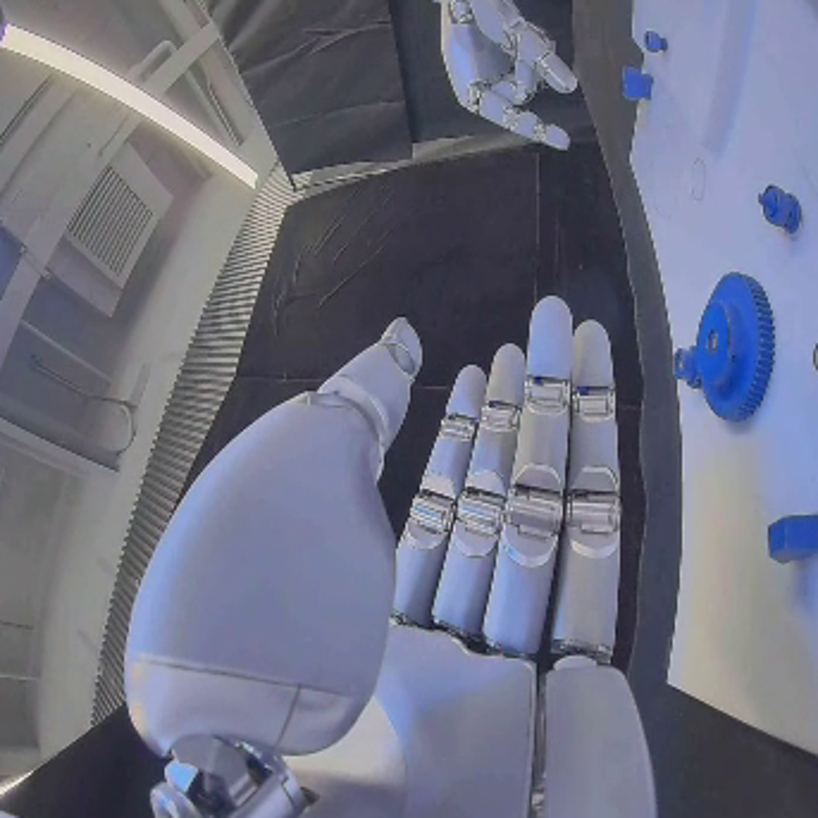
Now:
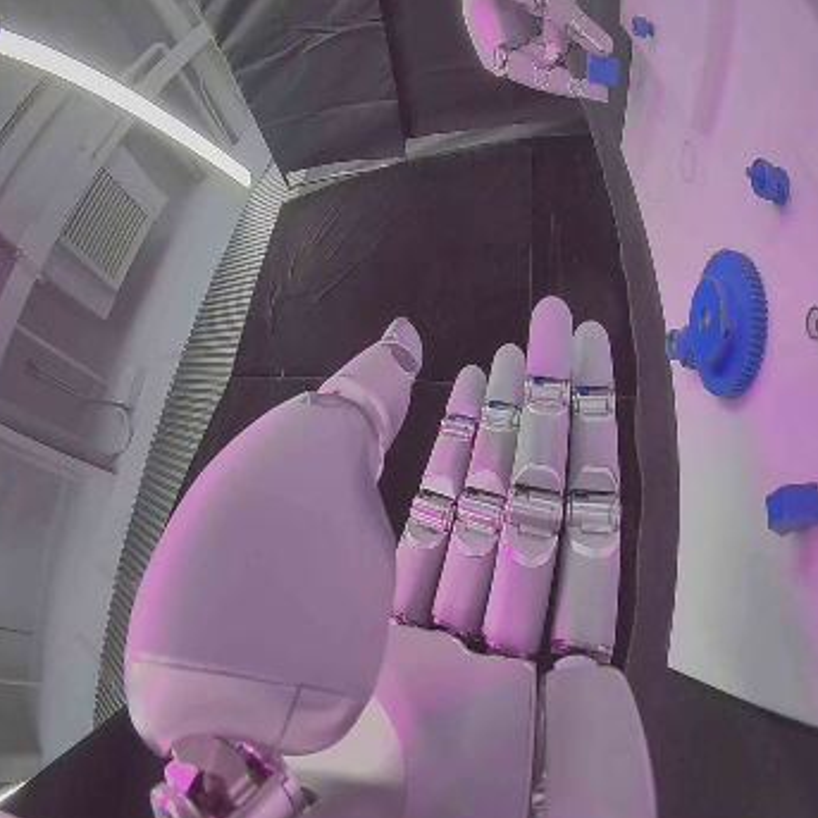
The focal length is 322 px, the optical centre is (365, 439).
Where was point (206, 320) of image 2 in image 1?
[210, 320]
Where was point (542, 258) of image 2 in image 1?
[547, 263]
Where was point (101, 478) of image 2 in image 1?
[104, 475]
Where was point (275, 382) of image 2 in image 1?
[278, 384]
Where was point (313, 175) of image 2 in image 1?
[319, 177]
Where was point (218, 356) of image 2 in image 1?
[222, 356]
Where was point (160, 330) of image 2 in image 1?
[165, 328]
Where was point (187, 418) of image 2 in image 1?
[191, 418]
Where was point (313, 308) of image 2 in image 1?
[318, 311]
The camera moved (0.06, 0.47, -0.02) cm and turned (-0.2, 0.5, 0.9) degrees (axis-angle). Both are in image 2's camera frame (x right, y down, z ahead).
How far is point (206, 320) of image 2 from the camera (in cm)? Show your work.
Match in image 1: (210, 320)
Lens distortion: too large to triangulate
Estimated depth ~ 160.3 cm
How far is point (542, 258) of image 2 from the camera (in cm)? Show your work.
Match in image 1: (547, 263)
Lens distortion: too large to triangulate
Estimated depth ~ 72.2 cm
